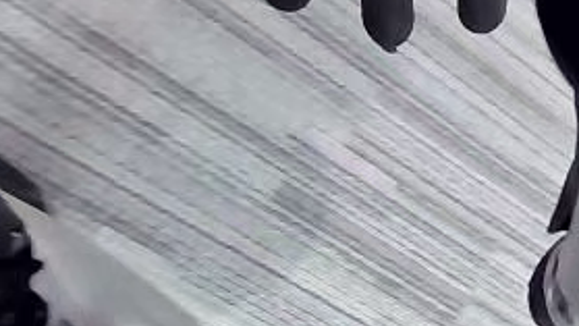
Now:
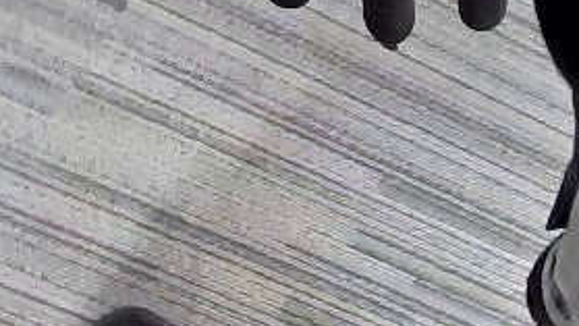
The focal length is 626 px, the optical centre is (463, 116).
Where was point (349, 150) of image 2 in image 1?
[352, 52]
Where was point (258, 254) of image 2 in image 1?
[256, 133]
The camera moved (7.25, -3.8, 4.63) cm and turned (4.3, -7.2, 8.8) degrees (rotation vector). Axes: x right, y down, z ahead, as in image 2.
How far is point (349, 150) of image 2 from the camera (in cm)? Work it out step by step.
Same point in image 1: (352, 52)
Lens distortion: small
With the camera's turn undone = (352, 52) rotated by (-4.3, 7.2, -8.8) degrees = (427, 111)
Parallax in x = 427 - 349 = 78 px
Pixels from centre = 427 - 463 = -36 px
Depth = (focal length * move right - pixels from centre * move ahead) / parallax = (626 * 7.25 - (-36) * 4.63) / 78 = (4538.5 - (-166.68)) / 78 = 4705.18 / 78 = 60.3 cm
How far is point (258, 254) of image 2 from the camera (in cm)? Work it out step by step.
Same point in image 1: (256, 133)
Lens distortion: small
With the camera's turn undone = (256, 133) rotated by (-4.3, 7.2, -8.8) degrees = (347, 204)
Parallax in x = 347 - 258 = 89 px
Pixels from centre = 347 - 463 = -116 px
Depth = (focal length * move right - pixels from centre * move ahead) / parallax = (626 * 7.25 - (-116) * 4.63) / 89 = (4538.5 - (-537.08)) / 89 = 5075.58 / 89 = 57.0 cm
